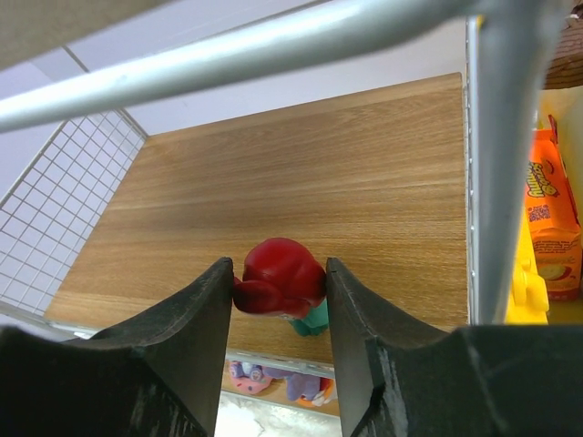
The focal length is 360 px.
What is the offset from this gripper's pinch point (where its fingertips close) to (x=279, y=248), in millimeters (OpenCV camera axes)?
(0, -9, -5)

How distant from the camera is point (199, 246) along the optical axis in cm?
23.8

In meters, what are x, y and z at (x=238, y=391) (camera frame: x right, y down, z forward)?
(-0.067, 0.205, 0.426)

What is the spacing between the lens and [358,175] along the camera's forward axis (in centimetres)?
21.4

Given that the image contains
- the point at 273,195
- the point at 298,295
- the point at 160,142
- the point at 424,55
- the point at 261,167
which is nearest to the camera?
the point at 298,295

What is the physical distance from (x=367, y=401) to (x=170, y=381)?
0.040 meters

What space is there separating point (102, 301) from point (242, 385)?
219mm

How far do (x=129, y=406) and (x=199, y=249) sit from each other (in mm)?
181

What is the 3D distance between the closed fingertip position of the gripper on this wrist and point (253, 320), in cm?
5.3

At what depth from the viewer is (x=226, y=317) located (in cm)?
13.1

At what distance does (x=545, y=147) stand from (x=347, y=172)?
0.641 ft

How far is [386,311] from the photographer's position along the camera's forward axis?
8.9 cm

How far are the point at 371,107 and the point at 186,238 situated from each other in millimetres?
156

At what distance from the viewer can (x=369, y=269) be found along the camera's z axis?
6.99 inches

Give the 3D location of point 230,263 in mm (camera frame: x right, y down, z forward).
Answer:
(-25, 17, 141)

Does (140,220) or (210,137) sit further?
(210,137)

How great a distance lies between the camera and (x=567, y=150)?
25.6 centimetres

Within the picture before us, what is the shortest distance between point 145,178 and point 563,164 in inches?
13.49

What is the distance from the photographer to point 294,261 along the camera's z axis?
5.46 inches

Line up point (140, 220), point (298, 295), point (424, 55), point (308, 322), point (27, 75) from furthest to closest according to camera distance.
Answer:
point (27, 75), point (424, 55), point (140, 220), point (308, 322), point (298, 295)

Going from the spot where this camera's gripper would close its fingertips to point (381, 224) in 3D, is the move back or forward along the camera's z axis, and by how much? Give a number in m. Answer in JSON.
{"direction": "forward", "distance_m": 0.040}

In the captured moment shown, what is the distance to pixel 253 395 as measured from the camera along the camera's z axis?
417 millimetres

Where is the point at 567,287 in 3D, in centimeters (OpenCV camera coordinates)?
(24.1, 5.9, 31.2)

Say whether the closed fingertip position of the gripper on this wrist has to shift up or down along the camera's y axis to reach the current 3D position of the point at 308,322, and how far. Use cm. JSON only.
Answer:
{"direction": "down", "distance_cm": 2.7}

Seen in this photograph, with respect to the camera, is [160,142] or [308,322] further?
[160,142]

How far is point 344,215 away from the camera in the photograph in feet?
0.663

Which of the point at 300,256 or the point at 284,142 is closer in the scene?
the point at 300,256
